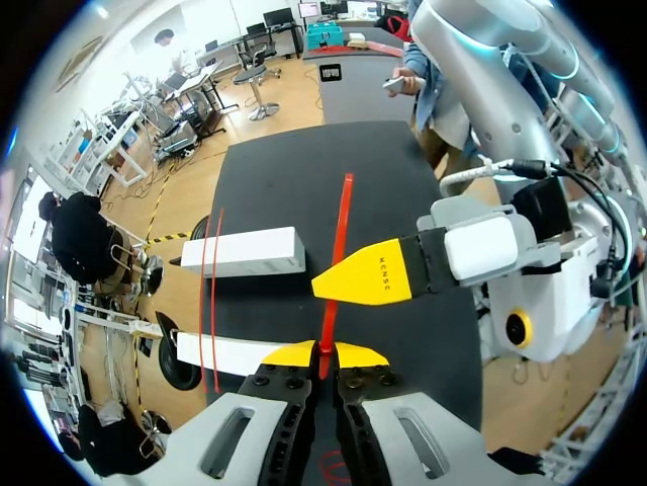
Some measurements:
Q1. Could you estimate how much farther the point at (299, 71) is from the camera than the point at (400, 365)? In millimetres, please. No need to be exact.
A1. 2078

Q2. What's the camera's distance to the point at (445, 322)? In millimetres, please. No need to be exact.
A2. 414

Q3. The point at (153, 329) vs the point at (284, 192): is the first one nearer the camera?
A3. no

